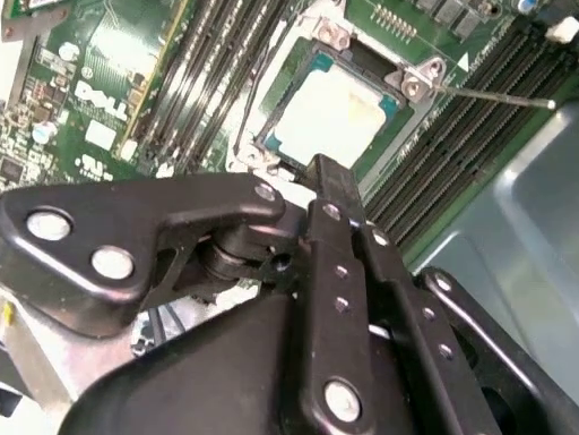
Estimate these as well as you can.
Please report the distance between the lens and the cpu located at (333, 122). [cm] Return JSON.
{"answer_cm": 21.2}

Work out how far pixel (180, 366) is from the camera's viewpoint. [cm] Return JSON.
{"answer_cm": 6.2}

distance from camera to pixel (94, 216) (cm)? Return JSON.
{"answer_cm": 7.5}

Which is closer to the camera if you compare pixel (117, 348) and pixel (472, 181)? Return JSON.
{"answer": "pixel (117, 348)"}

